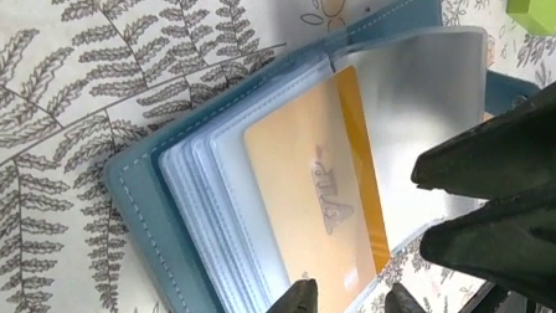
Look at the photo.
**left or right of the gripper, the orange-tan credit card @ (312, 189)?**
left

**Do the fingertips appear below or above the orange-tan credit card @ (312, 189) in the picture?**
below

